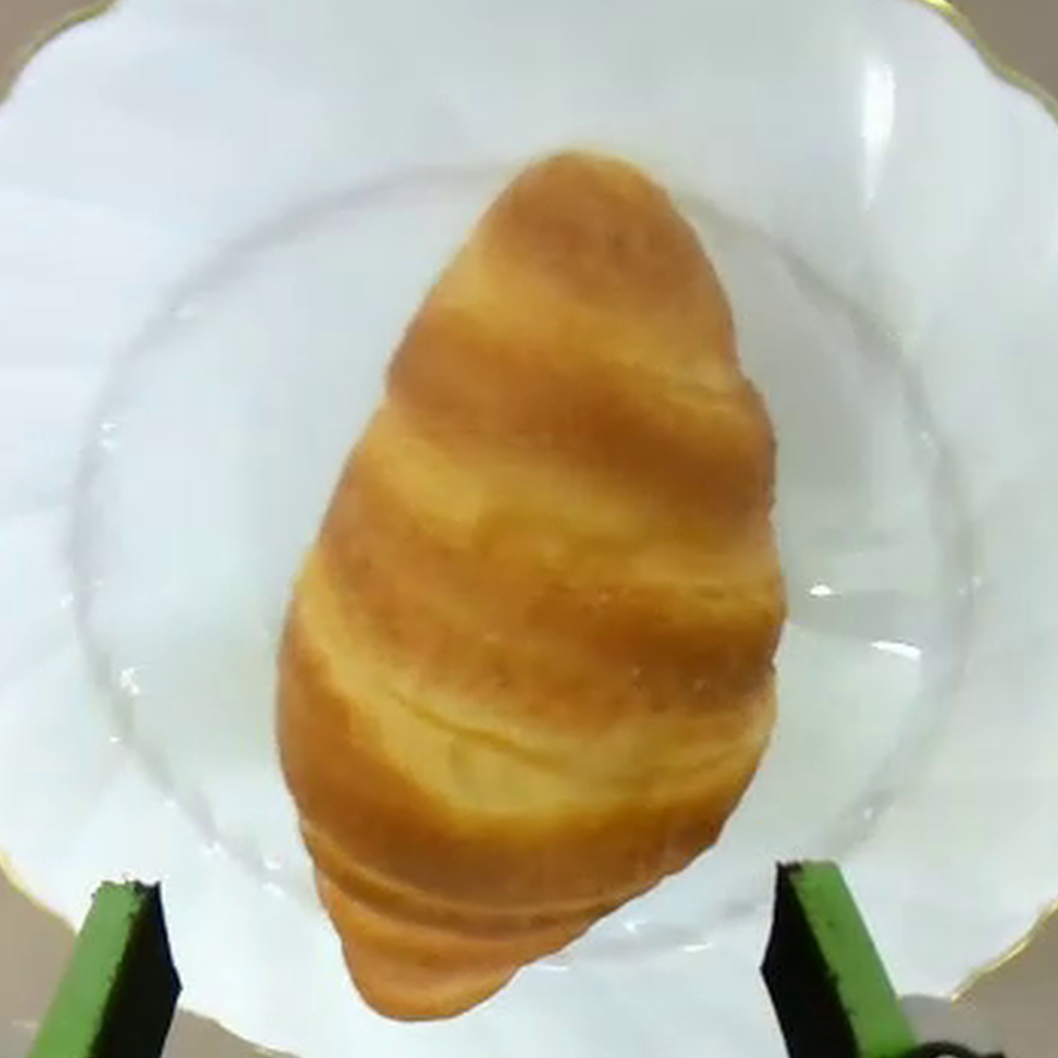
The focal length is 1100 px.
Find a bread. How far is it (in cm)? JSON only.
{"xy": [541, 608], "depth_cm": 12.4}
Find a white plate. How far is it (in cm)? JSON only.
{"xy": [160, 269], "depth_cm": 14.6}
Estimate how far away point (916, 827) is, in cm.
17.3
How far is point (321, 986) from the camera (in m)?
0.214
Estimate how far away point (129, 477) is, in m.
0.165
